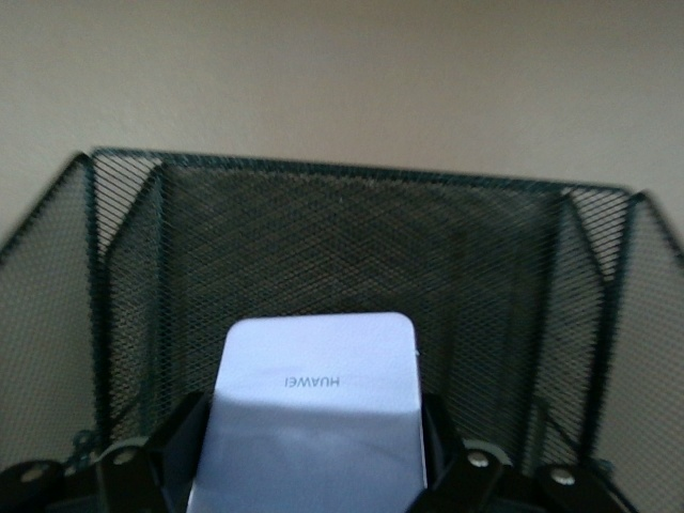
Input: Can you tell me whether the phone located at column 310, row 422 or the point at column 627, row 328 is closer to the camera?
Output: The phone located at column 310, row 422, it seems.
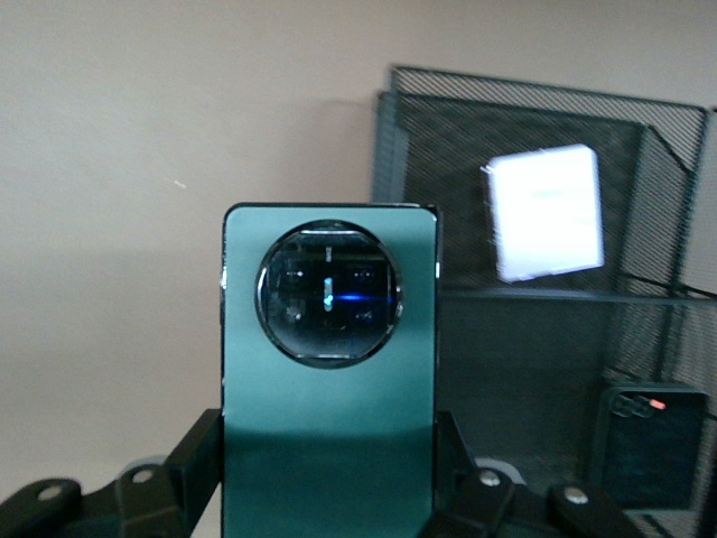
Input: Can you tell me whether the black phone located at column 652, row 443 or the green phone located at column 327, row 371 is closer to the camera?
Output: The green phone, it seems.
